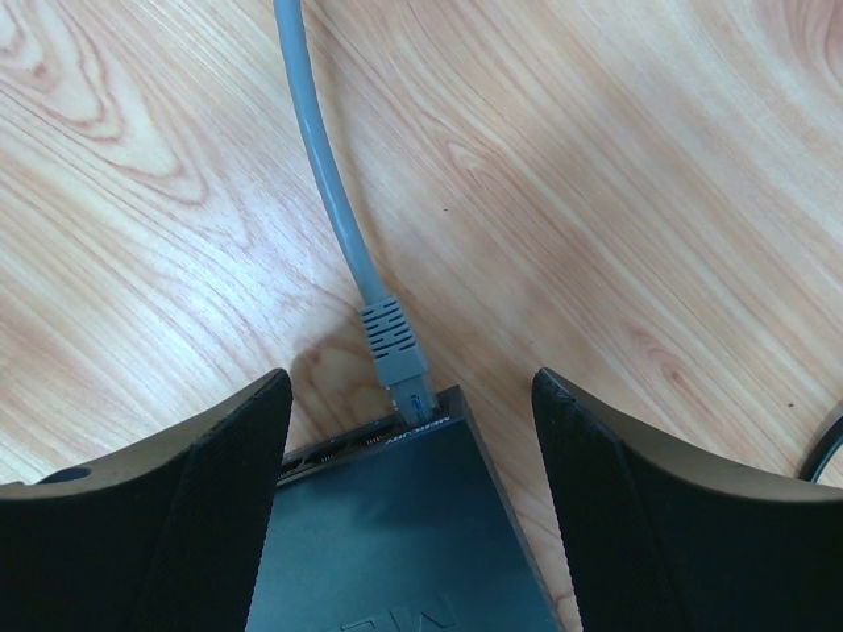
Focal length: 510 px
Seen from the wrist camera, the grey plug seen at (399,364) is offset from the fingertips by 0.3 centimetres left.
